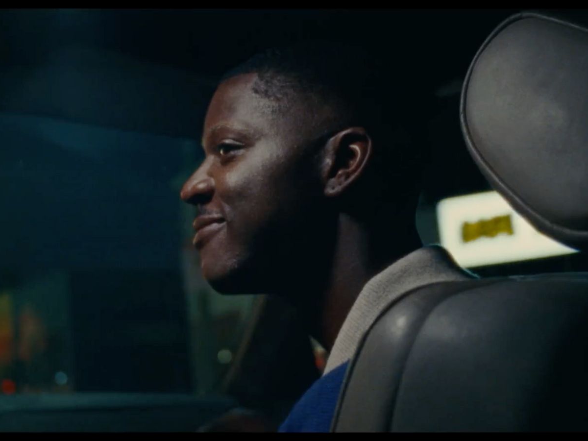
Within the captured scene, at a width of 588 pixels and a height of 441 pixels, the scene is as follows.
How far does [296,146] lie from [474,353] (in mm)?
837

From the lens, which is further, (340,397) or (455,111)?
(455,111)

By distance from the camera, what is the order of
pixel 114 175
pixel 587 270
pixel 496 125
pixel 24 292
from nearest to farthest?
pixel 496 125
pixel 587 270
pixel 114 175
pixel 24 292

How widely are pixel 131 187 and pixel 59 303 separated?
2015 millimetres

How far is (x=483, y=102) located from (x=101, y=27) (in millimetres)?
1307

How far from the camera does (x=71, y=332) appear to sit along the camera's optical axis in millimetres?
4141

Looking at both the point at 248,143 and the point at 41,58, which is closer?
the point at 248,143

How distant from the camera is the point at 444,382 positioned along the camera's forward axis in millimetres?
1186

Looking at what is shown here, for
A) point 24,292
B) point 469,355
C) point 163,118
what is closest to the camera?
point 469,355

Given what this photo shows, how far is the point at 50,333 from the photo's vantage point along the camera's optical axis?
15.4 feet

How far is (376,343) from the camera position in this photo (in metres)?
1.27

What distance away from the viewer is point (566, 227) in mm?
1389

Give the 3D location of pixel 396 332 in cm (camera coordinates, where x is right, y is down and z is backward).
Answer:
(15, 16, -124)

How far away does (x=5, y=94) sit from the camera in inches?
101

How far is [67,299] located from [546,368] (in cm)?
458

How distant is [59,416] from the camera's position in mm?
3005

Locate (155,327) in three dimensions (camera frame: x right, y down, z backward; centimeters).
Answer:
(-84, 65, -522)

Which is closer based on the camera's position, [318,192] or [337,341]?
[337,341]

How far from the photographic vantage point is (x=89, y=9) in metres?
2.31

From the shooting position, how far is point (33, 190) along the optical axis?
3.55 meters

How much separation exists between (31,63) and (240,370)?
139 centimetres

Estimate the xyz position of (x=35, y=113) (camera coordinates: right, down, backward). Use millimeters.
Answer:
(-804, -332, -2667)

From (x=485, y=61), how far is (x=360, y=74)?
0.51 metres
